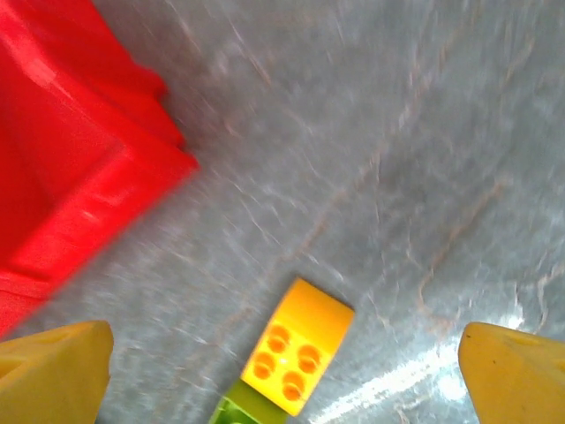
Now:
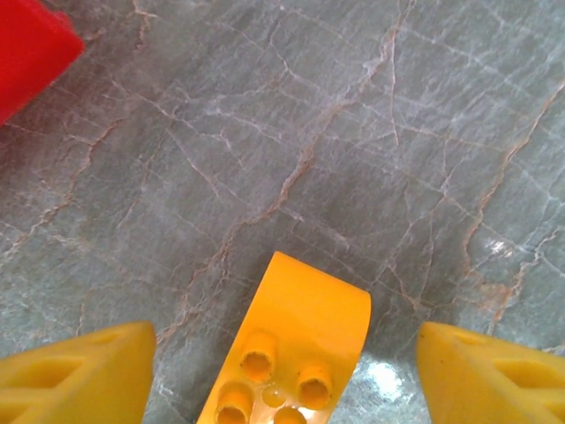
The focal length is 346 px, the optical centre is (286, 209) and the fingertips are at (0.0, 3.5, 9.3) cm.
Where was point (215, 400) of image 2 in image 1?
[254, 359]
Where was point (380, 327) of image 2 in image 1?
[362, 334]
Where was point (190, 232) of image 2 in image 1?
[249, 260]
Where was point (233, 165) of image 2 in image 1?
[277, 224]
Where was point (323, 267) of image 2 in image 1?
[327, 291]
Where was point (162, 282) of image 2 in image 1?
[232, 287]
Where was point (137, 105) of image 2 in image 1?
[225, 184]
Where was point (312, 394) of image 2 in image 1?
[307, 364]
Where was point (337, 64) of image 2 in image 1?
[342, 167]
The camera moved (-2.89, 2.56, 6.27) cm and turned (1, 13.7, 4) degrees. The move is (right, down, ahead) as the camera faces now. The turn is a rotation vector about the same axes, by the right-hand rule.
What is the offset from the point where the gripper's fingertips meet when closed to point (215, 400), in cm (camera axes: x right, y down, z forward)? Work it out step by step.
In image 1: (254, 359)
Lens distortion: small
With the camera's turn undone = (254, 359) rotated by (-1, -13.7, -4) degrees = (178, 379)
Disparity in x = 178 - 215 = -37 px
Pixels from centre = 178 - 286 = -108 px
Depth = (focal length * move right - pixels from centre * move ahead) / disparity = (346 * (-2.89) - (-108) * 6.27) / (-37) = (-999.94 - (-677.16)) / (-37) = -322.78 / (-37) = 8.7 cm
Right of the camera = (x - centre x) * depth / focal length = (215 - 286) * 8.7 / 346 = -1.8 cm
Down from the camera = (y - centre y) * depth / focal length = (400 - 209) * 8.7 / 346 = 4.8 cm
Offset = (right, down, depth) - fingertips = (-1.8, 4.8, 8.7) - (0.0, 3.5, 9.3) = (-1.8, 1.3, -0.6) cm
Between the fingers? yes
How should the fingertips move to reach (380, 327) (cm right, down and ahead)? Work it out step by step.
In image 1: (362, 334)
Lens distortion: small
With the camera's turn undone = (362, 334) rotated by (-1, -13.7, -4) degrees = (287, 335)
Disparity in x = 287 - 380 = -93 px
Pixels from centre = 287 - 286 = 1 px
Depth = (focal length * move right - pixels from centre * move ahead) / disparity = (346 * (-2.89) - 1 * 6.27) / (-93) = (-999.94 - 6.27) / (-93) = -1006.21 / (-93) = 10.8 cm
Right of the camera = (x - centre x) * depth / focal length = (380 - 286) * 10.8 / 346 = 2.9 cm
Down from the camera = (y - centre y) * depth / focal length = (327 - 209) * 10.8 / 346 = 3.7 cm
Offset = (right, down, depth) - fingertips = (2.9, 3.7, 10.8) - (0.0, 3.5, 9.3) = (2.9, 0.2, 1.5) cm
Between the fingers? maybe
